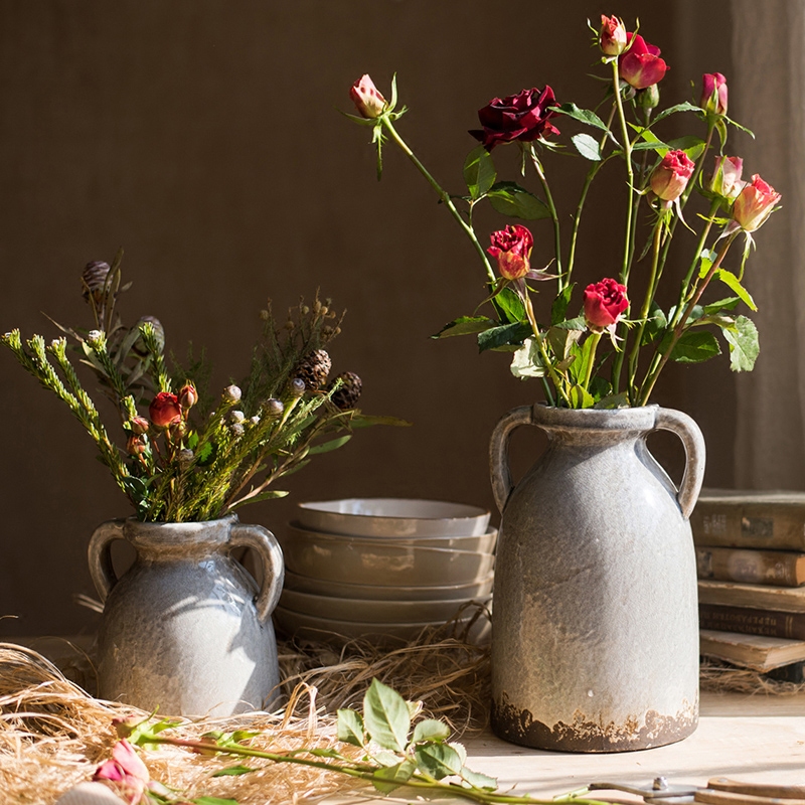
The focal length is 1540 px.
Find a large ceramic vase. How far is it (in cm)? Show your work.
Position in the image: (596, 583)
Endpoints: (593, 749), (599, 411)
Size in pixels = sqrt((599 - 593)^2 + (749 - 411)^2) = 338 px
Physical size: about 26.0 cm
Distance from the camera = focal length * physical size / size in pixels = 1540 * 26.0 / 338 = 118.5 cm
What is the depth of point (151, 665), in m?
1.181
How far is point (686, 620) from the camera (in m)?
1.199
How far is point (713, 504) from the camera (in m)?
1.426
